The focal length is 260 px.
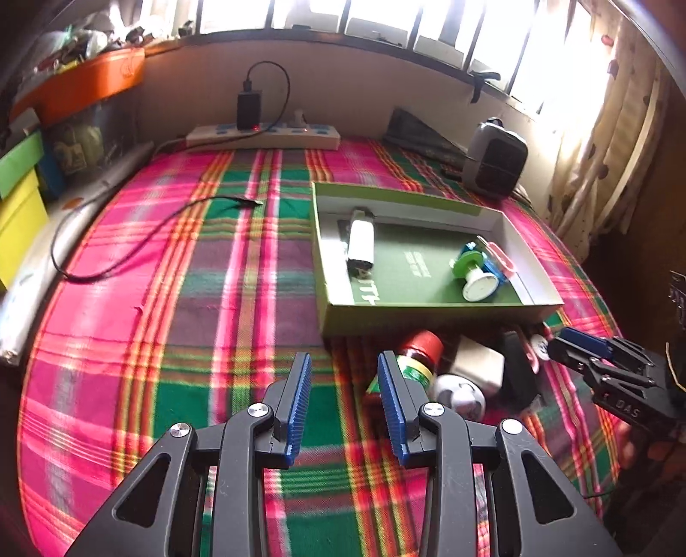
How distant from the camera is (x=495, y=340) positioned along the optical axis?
0.584 ft

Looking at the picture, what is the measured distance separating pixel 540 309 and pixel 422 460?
205 millimetres

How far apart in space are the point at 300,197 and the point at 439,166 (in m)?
0.34

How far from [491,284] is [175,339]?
24.8 centimetres

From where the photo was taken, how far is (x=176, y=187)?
0.846 feet

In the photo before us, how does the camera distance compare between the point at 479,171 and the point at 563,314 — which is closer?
the point at 563,314

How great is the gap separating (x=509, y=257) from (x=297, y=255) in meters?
0.25

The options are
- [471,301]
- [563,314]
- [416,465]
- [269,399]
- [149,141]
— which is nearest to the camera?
[416,465]

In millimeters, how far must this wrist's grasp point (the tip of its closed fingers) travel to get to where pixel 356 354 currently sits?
38

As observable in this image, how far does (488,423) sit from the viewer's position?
0.15 metres

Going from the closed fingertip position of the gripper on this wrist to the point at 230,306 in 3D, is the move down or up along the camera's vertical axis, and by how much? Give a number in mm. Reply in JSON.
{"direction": "up", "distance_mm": 24}

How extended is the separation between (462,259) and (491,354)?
0.292ft

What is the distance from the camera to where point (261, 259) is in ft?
0.68

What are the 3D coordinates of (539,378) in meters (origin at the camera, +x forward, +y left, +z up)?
(0.178, -0.175, -0.078)

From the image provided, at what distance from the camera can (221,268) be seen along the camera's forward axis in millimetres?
193

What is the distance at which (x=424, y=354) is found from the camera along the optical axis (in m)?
0.14

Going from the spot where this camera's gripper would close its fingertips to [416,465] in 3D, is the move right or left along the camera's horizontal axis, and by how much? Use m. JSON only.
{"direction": "right", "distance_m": 0.022}

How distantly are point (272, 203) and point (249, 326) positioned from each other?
14.8cm

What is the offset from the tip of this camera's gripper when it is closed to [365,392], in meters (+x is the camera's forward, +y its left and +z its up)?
(0.020, -0.014, -0.026)

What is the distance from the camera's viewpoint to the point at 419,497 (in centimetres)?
11.2

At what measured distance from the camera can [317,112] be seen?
1.410ft

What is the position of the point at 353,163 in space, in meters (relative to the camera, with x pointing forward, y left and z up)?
(0.372, -0.017, 0.198)

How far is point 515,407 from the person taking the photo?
14.5 cm

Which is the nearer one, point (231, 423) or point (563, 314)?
point (231, 423)

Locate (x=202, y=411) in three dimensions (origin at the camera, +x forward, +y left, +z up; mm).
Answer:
(125, 80, -69)

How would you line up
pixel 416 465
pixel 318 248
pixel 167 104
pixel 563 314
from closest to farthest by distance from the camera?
pixel 416 465, pixel 318 248, pixel 563 314, pixel 167 104

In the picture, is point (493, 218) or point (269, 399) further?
point (493, 218)
